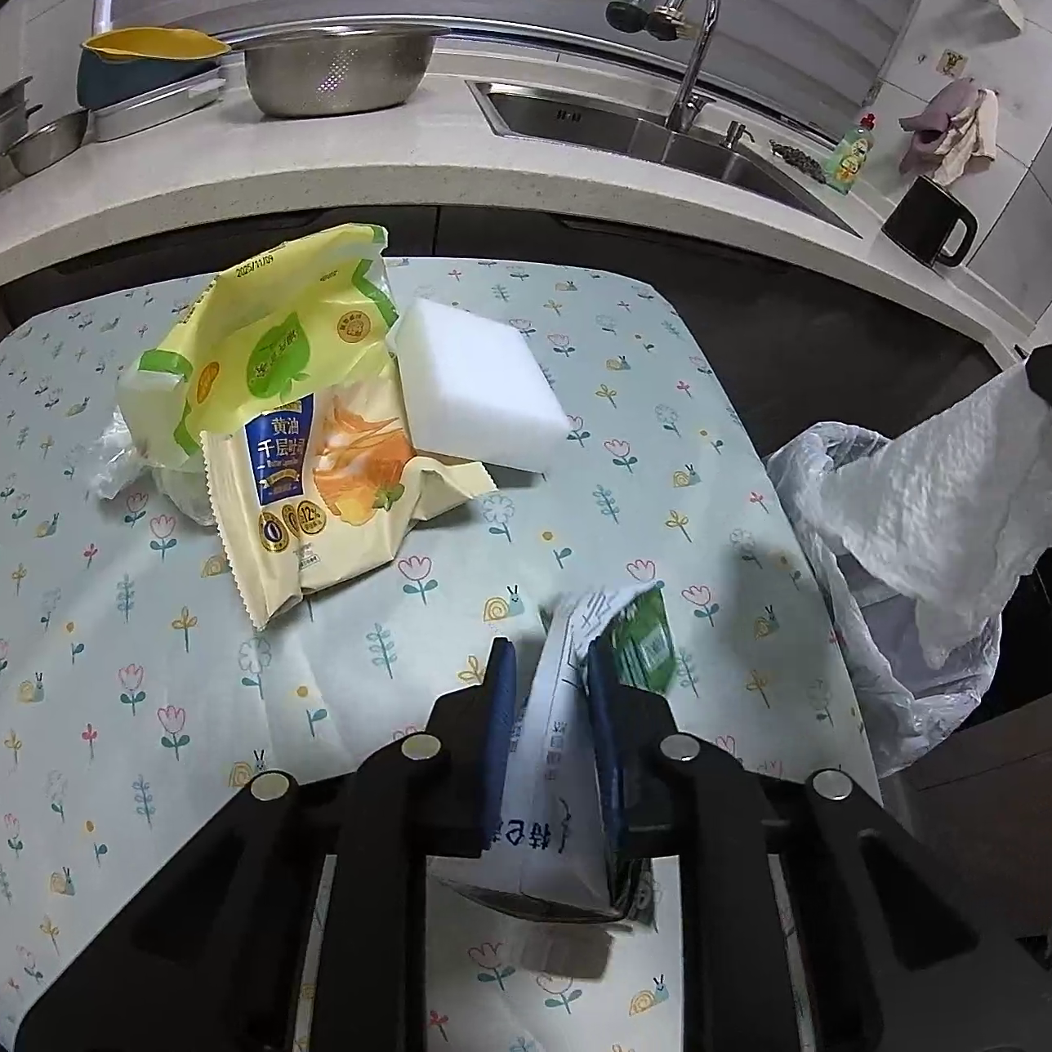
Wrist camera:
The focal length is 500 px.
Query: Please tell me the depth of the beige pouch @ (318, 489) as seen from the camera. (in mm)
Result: Somewhere near 211 mm.
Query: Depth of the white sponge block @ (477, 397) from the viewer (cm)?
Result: 20.9 cm from the camera.
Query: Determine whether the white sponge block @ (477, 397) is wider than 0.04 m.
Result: Yes.
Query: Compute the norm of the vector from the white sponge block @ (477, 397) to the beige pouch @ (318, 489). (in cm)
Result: My estimate is 8.3 cm.
